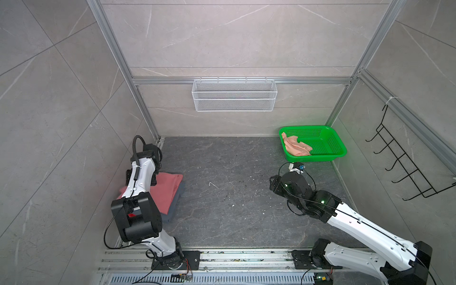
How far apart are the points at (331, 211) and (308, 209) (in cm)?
6.0
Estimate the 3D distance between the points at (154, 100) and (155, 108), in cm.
5.3
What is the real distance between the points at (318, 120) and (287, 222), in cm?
71.3
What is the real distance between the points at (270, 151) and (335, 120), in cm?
46.5
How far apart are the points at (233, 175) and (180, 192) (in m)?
0.31
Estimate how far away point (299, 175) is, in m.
0.54
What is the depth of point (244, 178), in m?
1.02
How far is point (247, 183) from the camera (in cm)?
99.3
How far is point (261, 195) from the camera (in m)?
0.95
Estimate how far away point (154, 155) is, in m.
0.64
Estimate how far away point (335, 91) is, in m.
1.00
